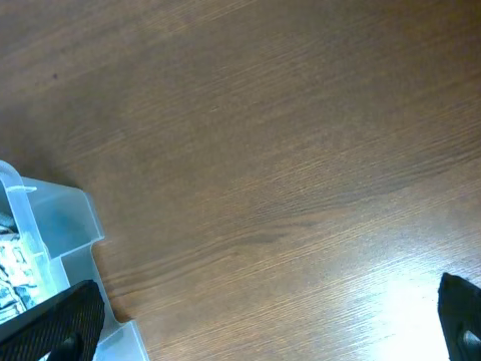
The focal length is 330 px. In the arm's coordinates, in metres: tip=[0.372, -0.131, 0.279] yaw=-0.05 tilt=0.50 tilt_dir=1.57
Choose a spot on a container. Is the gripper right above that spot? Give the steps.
Container: pixel (51, 209)
Spot straight below the gripper: (263, 225)
Gap right in the picture: about -0.194 m
Gap up in the picture: about 0.019 m
Picture right, in the arm's axes = (cos(yaw), sin(yaw)) = (cos(-0.05), sin(-0.05)) = (0.999, -0.050)
Picture up, in the arm's axes = (-sin(yaw), cos(yaw)) = (0.050, 0.999)
Move = gap right * picture right + gap up * picture up = -0.194 * (0.999, -0.050) + 0.019 * (0.050, 0.999) = (-0.193, 0.029) m
Target = tip + move = (0.372, -0.131) + (-0.193, 0.029) = (0.179, -0.102) m
Length of the move = sqrt((-0.193)^2 + 0.029^2) = 0.195 m
Lined up (within 0.02 m)? 0.195 >= 0.02, so no
